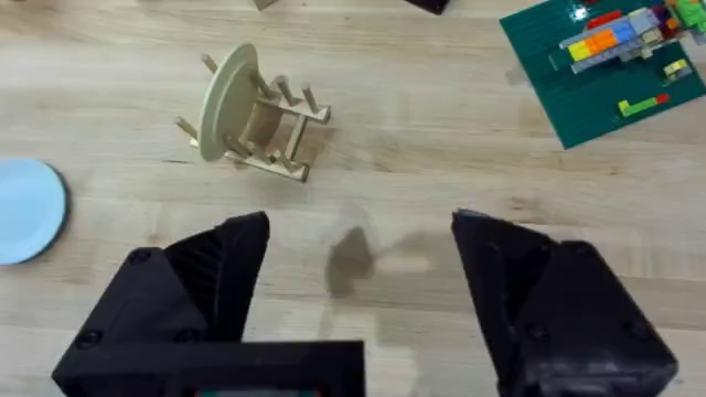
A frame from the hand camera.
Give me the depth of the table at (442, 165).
Its depth is about 16.5 inches.
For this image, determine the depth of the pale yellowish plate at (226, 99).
13.4 inches or so.
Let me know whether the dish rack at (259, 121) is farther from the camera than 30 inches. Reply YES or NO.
NO
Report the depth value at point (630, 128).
16.4 inches, roughly.
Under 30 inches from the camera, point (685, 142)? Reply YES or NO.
YES
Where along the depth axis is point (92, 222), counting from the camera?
It's roughly 16.9 inches from the lens.
